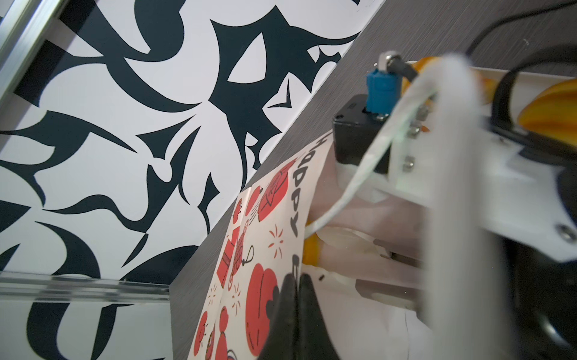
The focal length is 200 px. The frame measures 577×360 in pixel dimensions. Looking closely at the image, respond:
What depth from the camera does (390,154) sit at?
93 mm

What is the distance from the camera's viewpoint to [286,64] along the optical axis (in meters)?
0.471

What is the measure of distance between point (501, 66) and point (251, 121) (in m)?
0.443

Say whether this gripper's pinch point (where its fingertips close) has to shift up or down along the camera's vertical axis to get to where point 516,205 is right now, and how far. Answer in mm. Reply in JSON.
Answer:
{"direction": "up", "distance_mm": 38}

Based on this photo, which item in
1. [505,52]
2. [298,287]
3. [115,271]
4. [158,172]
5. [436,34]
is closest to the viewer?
[298,287]

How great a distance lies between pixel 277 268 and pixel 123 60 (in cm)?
42.8

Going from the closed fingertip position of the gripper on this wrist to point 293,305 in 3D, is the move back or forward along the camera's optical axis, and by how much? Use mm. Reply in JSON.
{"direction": "back", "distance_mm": 20}

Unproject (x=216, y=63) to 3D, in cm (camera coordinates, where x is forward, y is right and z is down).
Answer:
(40.3, -16.0, -20.4)

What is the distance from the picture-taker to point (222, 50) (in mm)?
399

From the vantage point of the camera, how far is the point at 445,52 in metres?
0.329

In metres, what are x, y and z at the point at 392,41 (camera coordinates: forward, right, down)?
(0.413, 0.198, -0.252)

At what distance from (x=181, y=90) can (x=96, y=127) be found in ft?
0.504

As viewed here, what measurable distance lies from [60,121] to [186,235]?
0.330 metres

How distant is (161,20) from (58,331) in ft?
1.896

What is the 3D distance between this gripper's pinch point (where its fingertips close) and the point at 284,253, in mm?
15

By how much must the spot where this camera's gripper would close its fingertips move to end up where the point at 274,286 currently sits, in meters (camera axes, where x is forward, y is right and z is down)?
(0.005, -0.010, 0.002)

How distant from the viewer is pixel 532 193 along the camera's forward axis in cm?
8.0

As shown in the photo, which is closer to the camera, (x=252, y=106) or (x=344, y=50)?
(x=252, y=106)

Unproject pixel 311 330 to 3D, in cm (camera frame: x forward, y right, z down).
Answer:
(6.3, 0.5, 4.7)

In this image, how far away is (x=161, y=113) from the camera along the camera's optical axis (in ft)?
1.296

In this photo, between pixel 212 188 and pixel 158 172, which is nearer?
pixel 158 172

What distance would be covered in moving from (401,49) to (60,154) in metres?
0.642

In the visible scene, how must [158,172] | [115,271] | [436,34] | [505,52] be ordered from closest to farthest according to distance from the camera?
[505,52], [436,34], [158,172], [115,271]

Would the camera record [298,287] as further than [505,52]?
No

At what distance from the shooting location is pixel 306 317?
6.8 centimetres

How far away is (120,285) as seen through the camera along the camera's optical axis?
0.494 m

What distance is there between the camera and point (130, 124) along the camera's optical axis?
37.7 centimetres
